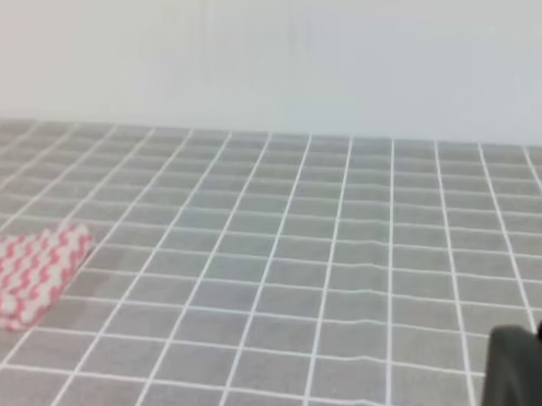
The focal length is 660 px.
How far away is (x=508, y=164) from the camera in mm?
689

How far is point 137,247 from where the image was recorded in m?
0.541

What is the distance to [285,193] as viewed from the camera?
63.3 cm

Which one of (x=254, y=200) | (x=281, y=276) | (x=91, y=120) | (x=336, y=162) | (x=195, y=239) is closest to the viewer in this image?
(x=281, y=276)

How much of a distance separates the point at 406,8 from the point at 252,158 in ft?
0.712

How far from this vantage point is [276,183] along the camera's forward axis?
655 millimetres

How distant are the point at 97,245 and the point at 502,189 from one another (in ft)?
1.224

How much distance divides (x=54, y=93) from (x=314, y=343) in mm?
527

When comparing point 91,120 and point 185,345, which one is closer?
point 185,345

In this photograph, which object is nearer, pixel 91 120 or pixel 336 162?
pixel 336 162

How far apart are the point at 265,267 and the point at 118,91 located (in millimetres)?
377

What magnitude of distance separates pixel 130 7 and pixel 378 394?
52.7 cm

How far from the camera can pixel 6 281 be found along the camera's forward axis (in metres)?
0.473

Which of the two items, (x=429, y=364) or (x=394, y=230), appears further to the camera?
(x=394, y=230)

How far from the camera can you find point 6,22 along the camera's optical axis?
2.538ft

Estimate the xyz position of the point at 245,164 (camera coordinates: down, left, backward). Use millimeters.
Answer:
(-40, 26, -698)

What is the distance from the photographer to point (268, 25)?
71.9 cm

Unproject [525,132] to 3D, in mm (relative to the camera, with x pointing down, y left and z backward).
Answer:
(-75, -273, -725)

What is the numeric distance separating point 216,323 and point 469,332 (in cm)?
16.6

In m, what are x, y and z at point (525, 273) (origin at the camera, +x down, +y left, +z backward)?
(0.052, -0.189, -0.497)

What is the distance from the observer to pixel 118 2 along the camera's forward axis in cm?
73.9

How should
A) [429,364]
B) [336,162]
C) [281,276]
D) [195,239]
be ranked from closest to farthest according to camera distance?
1. [429,364]
2. [281,276]
3. [195,239]
4. [336,162]

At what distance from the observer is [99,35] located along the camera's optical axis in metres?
0.761
